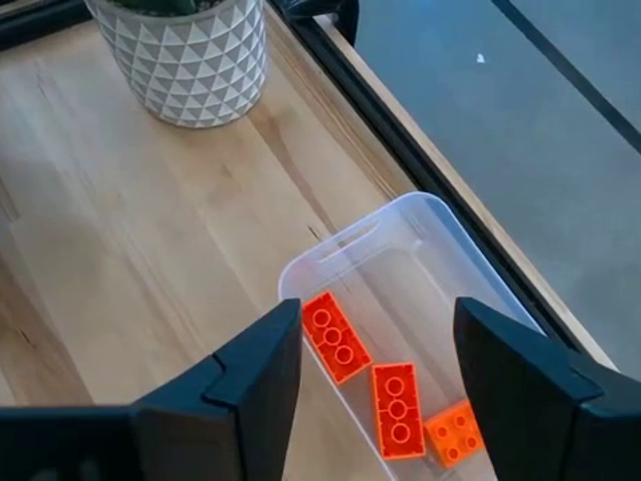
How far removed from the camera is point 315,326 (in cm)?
34.0

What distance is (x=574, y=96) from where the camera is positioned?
1.601m

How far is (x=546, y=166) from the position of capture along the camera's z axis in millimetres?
1474

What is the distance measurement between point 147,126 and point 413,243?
278mm

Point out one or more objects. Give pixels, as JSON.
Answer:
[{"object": "clear tray", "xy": [366, 241]}]

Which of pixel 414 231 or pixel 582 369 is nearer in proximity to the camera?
pixel 582 369

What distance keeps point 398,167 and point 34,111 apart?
0.354 m

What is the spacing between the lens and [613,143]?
152.8 centimetres

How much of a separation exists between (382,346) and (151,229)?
0.736ft

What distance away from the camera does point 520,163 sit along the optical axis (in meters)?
1.471

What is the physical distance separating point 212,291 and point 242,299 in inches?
1.01

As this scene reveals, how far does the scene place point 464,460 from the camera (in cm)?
33.3

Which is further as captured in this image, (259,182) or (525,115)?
(525,115)

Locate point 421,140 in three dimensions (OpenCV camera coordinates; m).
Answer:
(0.101, -0.100, 0.428)

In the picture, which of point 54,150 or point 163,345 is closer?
point 163,345

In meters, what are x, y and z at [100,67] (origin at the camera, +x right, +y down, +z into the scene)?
(-0.222, -0.175, 0.445)

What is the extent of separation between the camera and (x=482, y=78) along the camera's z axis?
5.270 ft

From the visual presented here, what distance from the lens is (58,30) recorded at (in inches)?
17.91
